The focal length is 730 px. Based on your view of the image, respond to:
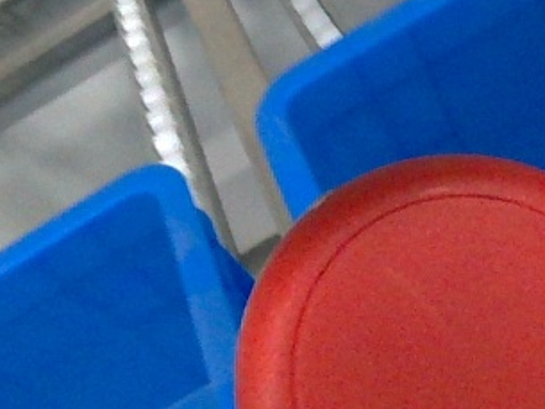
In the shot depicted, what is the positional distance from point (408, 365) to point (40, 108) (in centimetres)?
100.2

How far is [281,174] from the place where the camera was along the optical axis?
0.929 ft

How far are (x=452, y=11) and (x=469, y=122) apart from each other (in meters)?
0.07

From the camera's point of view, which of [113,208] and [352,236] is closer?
[352,236]

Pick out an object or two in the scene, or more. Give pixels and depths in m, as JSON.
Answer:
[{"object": "red button", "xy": [465, 370], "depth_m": 0.057}]

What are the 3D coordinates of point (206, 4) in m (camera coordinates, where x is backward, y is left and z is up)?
(-0.714, 0.065, 0.198)

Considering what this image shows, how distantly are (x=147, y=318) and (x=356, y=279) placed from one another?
32.9cm

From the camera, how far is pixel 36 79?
3.164ft

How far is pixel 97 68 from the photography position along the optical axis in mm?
978

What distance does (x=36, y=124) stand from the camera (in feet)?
3.31

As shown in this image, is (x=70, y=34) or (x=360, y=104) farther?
(x=70, y=34)

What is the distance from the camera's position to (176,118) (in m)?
0.69

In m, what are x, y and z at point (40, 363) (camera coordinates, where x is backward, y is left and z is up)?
(-0.377, 0.116, -0.080)

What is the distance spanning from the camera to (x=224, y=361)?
0.24 m

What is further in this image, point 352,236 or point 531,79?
point 531,79

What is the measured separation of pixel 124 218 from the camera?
0.33 meters

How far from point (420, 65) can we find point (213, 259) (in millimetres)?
128

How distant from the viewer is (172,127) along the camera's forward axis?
26.65 inches
